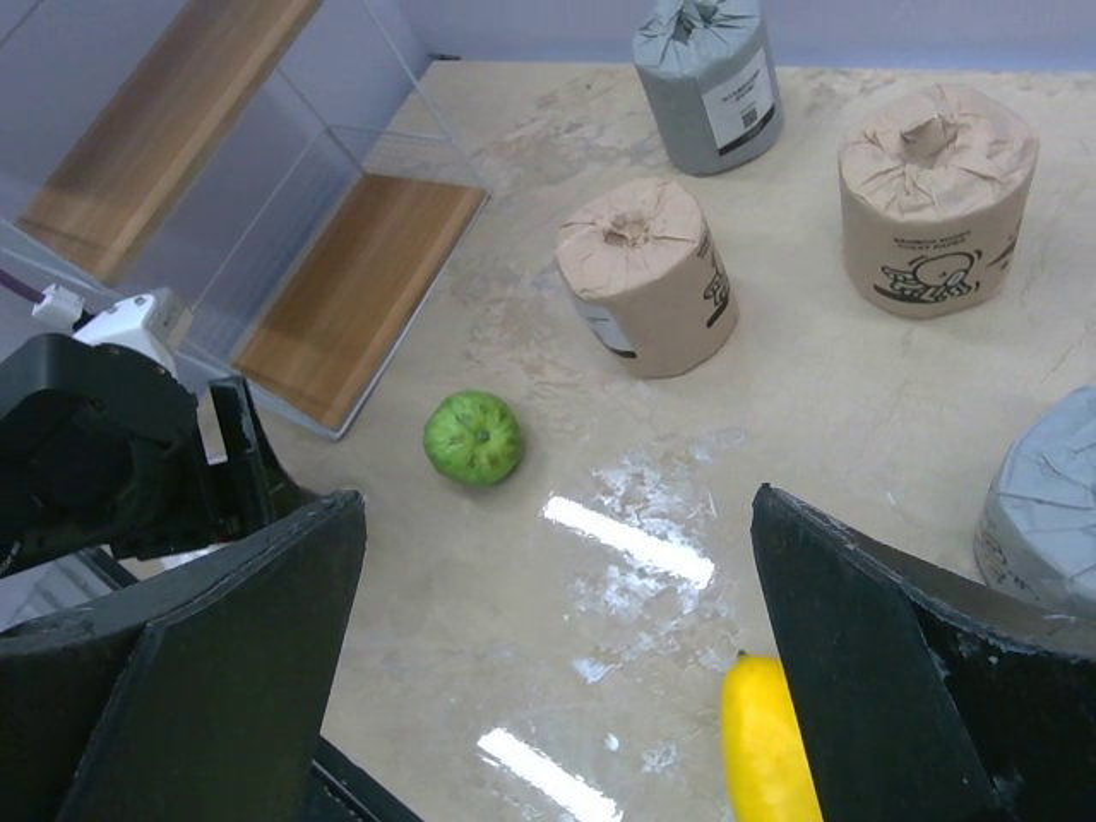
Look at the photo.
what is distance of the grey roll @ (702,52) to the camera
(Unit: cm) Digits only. 50.7
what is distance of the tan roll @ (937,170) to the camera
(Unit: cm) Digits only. 38.8
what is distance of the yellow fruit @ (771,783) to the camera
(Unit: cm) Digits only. 33.9
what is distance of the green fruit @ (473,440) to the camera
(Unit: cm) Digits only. 49.8
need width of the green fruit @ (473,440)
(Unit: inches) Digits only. 2.8
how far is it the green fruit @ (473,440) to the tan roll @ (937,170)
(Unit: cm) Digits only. 34.4
